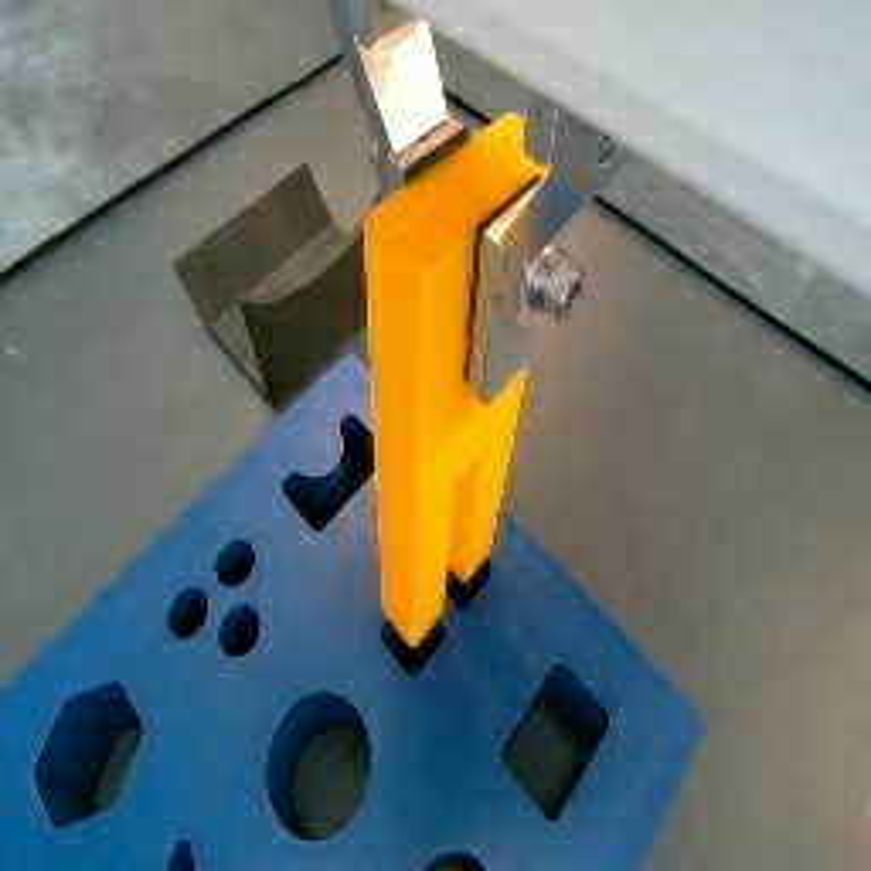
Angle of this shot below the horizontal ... 55 degrees
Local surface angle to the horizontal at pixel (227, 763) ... 1 degree
